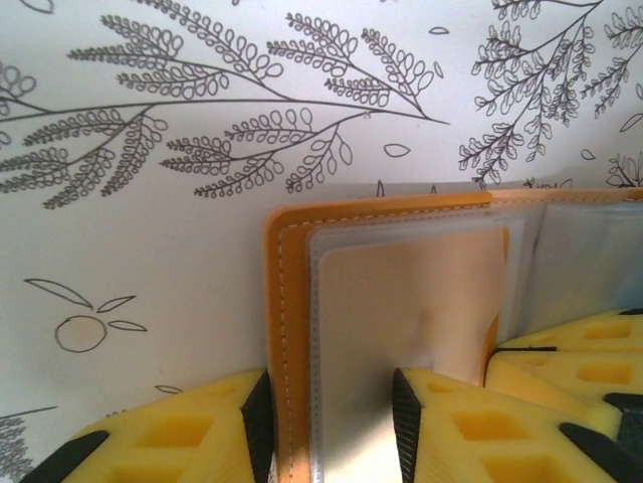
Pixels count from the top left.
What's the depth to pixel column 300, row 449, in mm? Looks like 94 millimetres.
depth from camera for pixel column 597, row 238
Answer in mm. Looks like 105 millimetres.
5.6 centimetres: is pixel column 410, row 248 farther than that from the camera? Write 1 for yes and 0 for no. 1
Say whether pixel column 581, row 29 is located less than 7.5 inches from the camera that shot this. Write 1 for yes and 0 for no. 1
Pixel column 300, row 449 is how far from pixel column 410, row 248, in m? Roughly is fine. Close to 0.05 metres.
